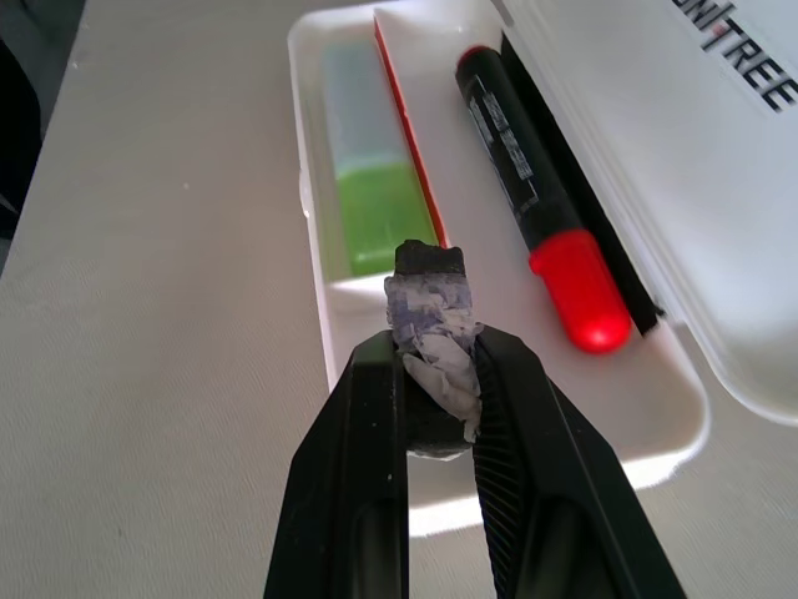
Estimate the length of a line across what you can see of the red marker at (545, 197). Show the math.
Physical size ~ 1.7 cm
Edge pixels: (514, 214), (563, 188)
Size in pixels = sqrt((563 - 514)**2 + (214 - 188)**2) = 55 px
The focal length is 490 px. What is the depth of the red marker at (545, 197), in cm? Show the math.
Distance from the camera = focal length * physical size / size in pixels = 490 * 1.7 / 55 = 15.1 cm
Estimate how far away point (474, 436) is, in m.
0.081
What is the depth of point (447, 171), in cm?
18.8
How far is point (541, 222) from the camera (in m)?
0.154
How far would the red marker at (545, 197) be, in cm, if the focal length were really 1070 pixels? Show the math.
Distance from the camera = focal length * physical size / size in pixels = 1070 * 1.7 / 55 = 33.1 cm
